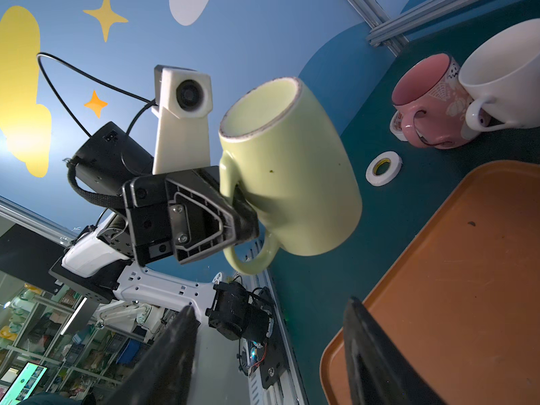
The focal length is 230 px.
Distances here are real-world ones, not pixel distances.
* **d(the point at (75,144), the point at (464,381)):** 87 cm.
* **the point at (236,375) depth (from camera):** 54 cm.
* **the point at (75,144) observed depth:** 59 cm.
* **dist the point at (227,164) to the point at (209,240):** 5 cm.
